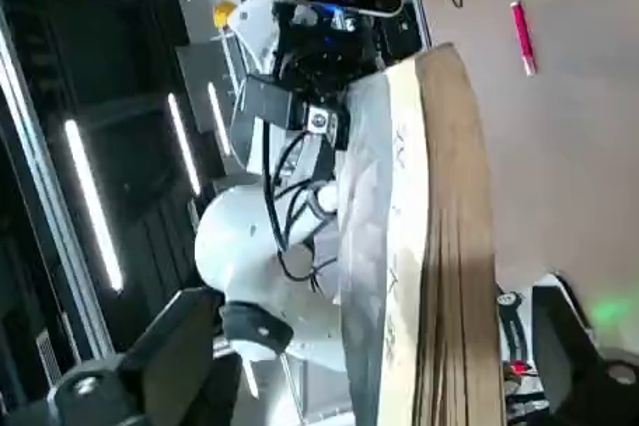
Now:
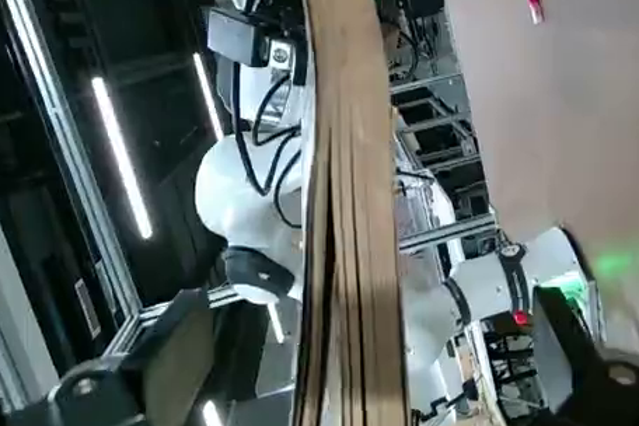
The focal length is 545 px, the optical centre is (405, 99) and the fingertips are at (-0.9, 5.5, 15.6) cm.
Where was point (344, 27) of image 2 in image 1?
[452, 126]
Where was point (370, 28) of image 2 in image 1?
[473, 126]
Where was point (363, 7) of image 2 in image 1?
[469, 110]
